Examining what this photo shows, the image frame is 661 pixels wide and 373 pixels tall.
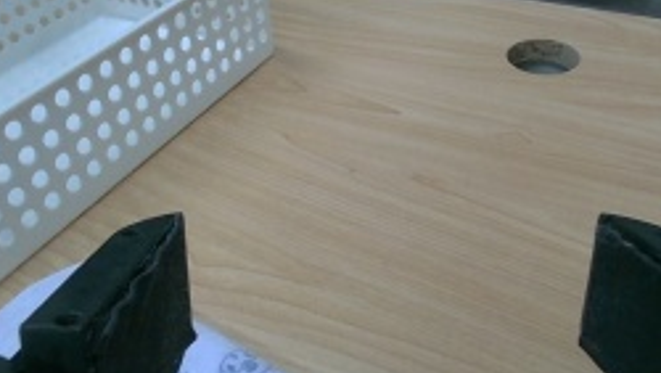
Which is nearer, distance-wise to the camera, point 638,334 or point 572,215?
point 638,334

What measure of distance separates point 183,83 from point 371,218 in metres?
0.151

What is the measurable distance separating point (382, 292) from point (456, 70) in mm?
199

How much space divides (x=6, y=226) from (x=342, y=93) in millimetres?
218

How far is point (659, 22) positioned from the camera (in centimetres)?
42.7

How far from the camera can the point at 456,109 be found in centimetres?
36.8

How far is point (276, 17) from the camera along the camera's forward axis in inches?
19.45

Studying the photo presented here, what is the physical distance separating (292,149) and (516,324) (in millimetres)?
171

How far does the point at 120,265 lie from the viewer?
80 millimetres

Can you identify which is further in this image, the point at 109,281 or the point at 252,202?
the point at 252,202

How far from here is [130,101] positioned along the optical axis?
32.8cm

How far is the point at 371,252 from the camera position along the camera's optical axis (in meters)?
0.285

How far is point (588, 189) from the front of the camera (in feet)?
0.992

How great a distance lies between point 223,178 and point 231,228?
0.043 m

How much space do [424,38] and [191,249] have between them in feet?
0.817

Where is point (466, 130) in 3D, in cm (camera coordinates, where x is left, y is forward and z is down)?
(-8.3, 35.0, -3.3)

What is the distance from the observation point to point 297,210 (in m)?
0.313

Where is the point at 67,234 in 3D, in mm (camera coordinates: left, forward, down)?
(145, 316, 26)

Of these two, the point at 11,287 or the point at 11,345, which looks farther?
the point at 11,287

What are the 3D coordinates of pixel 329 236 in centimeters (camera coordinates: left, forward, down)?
(0.1, 29.6, 2.6)

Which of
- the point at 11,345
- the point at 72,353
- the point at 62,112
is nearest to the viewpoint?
the point at 72,353

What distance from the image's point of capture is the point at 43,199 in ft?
0.979

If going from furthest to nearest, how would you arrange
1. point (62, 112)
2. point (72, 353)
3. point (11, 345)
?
point (62, 112) → point (11, 345) → point (72, 353)
